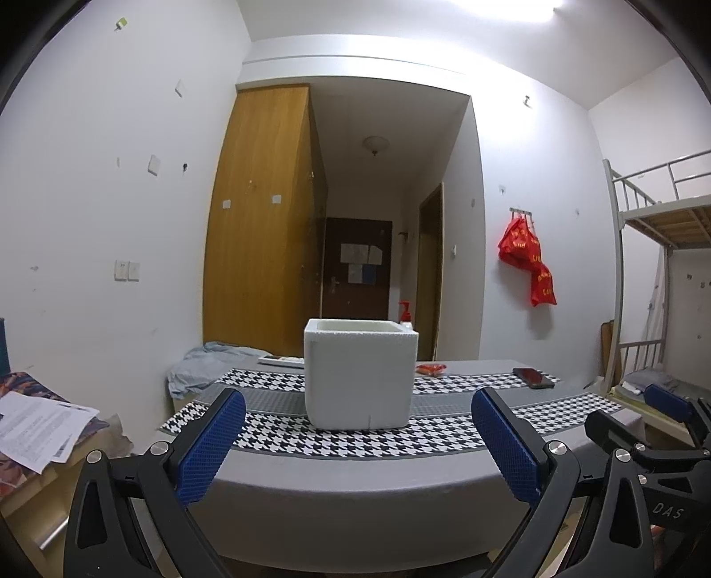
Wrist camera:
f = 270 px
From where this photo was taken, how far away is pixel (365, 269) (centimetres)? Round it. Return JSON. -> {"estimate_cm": 422}
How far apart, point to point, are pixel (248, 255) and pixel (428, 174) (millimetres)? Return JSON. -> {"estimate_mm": 2267}
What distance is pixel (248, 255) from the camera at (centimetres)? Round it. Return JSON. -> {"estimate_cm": 164}
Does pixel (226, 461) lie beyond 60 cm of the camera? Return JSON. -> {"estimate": false}
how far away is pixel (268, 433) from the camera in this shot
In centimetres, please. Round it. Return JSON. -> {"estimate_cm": 38}
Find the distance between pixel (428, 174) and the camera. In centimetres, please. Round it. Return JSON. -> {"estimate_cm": 281}
